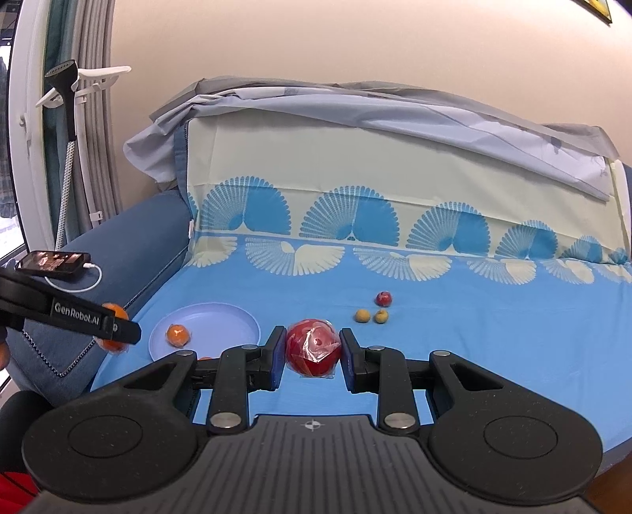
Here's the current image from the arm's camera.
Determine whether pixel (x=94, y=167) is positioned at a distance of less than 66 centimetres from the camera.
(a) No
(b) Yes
(a) No

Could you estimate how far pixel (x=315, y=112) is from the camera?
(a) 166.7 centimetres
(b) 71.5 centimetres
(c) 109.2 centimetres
(b) 71.5 centimetres

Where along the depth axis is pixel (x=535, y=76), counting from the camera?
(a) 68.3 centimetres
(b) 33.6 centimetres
(a) 68.3 centimetres

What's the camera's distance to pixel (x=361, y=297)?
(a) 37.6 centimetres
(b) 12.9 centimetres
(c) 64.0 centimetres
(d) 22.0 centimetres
(c) 64.0 centimetres

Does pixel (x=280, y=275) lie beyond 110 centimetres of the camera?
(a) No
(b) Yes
(a) No

